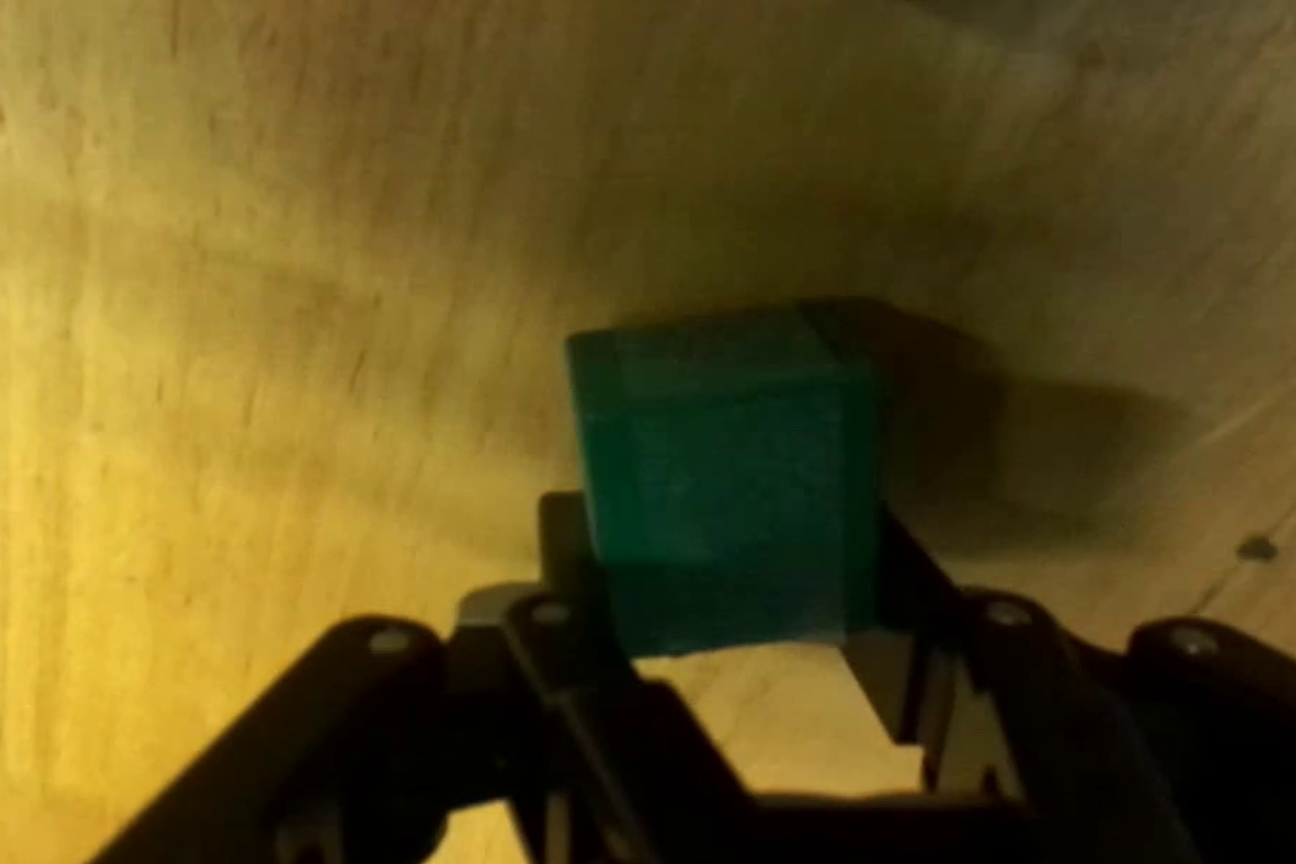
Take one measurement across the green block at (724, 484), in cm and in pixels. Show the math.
Physical span: about 3.9 cm
Opposite edges: (586, 499), (880, 468)
Apparent span = sqrt((880 - 586)^2 + (499 - 468)^2) = 296 px
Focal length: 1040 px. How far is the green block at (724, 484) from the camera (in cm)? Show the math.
Distance from the camera = focal length * physical span / apparent span = 1040 * 3.9 / 296 = 13.7 cm
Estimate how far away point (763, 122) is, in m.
0.153
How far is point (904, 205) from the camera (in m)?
0.157
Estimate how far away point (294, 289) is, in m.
0.176
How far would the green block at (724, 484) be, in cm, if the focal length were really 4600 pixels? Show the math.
Distance from the camera = focal length * physical span / apparent span = 4600 * 3.9 / 296 = 60.6 cm
